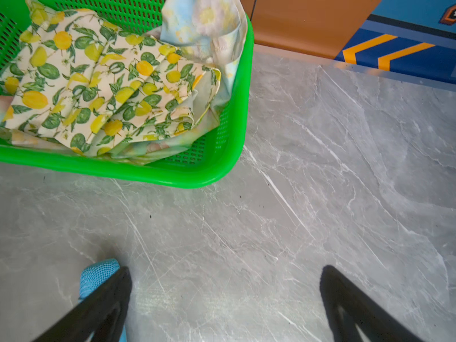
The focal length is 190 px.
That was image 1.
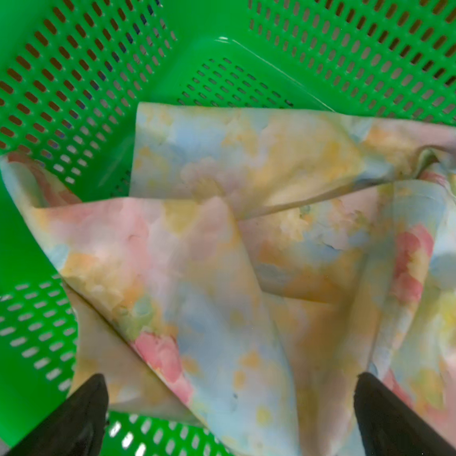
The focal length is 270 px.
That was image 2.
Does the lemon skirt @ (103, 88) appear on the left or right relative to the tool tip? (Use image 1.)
Left

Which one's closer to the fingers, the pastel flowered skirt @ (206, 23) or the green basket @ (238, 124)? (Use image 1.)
The green basket

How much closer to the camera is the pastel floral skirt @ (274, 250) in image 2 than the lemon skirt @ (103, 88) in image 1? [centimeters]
5.2cm

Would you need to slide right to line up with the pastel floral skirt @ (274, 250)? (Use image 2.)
Yes

